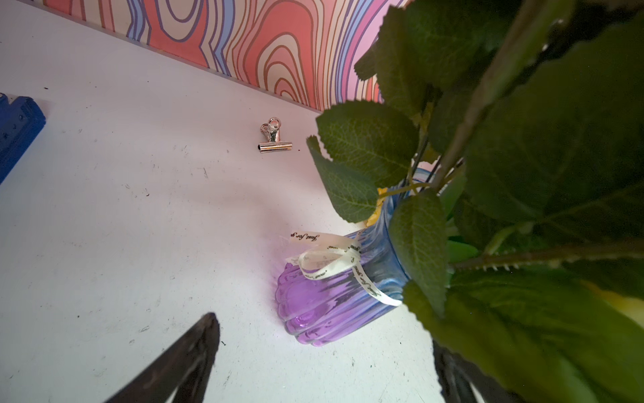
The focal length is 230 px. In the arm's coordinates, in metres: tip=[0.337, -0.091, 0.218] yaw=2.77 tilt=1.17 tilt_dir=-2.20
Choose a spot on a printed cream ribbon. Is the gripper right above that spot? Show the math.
Printed cream ribbon: pixel (334, 255)
Going straight down, the gripper lands at: (224, 355)
Error right in the image ≈ 0.038 m
Error up in the image ≈ 0.054 m
Image right, in the arm's axes = (cos(yaw), sin(yaw)) = (cos(2.77), sin(2.77)) = (-0.932, 0.363)
Image up, in the arm's axes = (-sin(yaw), cos(yaw)) = (-0.363, -0.932)
Move = error right × image right + error up × image up = 0.038 × (-0.932, 0.363) + 0.054 × (-0.363, -0.932) = (-0.055, -0.037) m
Target = tip + move = (0.337, -0.091) + (-0.055, -0.037) = (0.282, -0.128) m
Length of the move = √((-0.055)² + (-0.037)²) = 0.066 m
Lined up (within 0.02 m)? 0.066 ≥ 0.02, so no
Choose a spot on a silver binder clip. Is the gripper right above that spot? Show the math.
Silver binder clip: pixel (269, 129)
Going straight down, the gripper lands at: (224, 355)
Error right in the image ≈ -0.004 m
Error up in the image ≈ 0.316 m
Image right, in the arm's axes = (cos(yaw), sin(yaw)) = (cos(2.77), sin(2.77)) = (-0.932, 0.363)
Image up, in the arm's axes = (-sin(yaw), cos(yaw)) = (-0.363, -0.932)
Move = error right × image right + error up × image up = -0.004 × (-0.932, 0.363) + 0.316 × (-0.363, -0.932) = (-0.111, -0.296) m
Target = tip + move = (0.337, -0.091) + (-0.111, -0.296) = (0.226, -0.387) m
Length of the move = √((-0.111)² + (-0.296)²) = 0.316 m
Lined up (within 0.02 m)? 0.316 ≥ 0.02, so no
